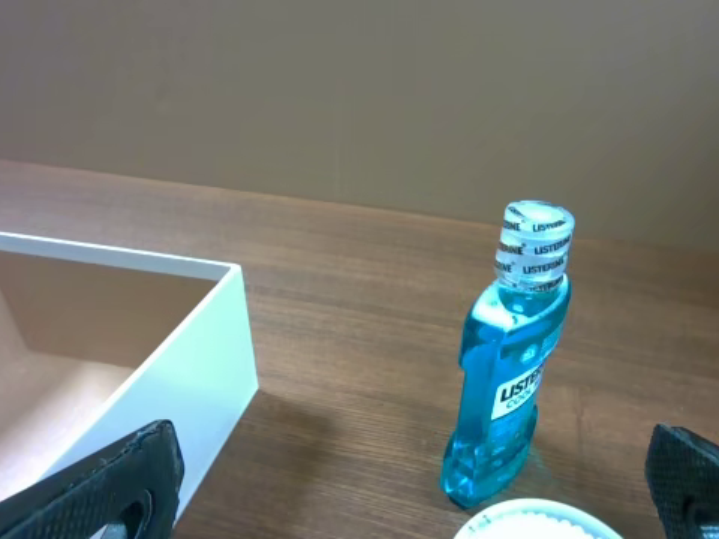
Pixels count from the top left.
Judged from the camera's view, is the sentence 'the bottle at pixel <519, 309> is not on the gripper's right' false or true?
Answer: false
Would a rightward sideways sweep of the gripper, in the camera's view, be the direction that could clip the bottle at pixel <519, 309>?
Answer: yes
